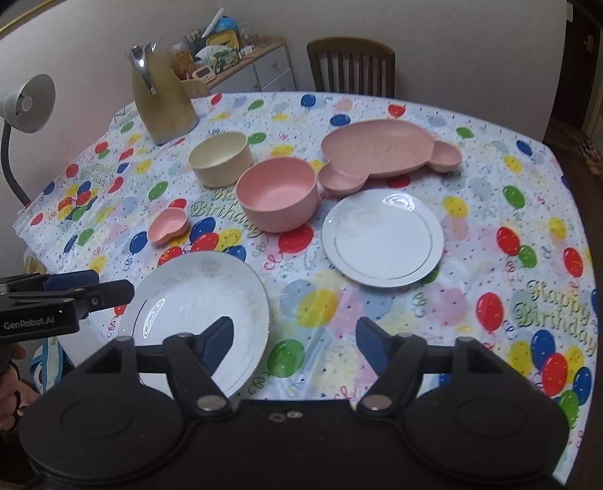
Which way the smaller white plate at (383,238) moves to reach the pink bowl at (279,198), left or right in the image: left.
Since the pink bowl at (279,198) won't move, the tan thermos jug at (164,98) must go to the right in the image to meet it.
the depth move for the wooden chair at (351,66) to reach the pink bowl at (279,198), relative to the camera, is closer
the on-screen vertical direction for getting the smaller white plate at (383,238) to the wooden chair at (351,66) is up
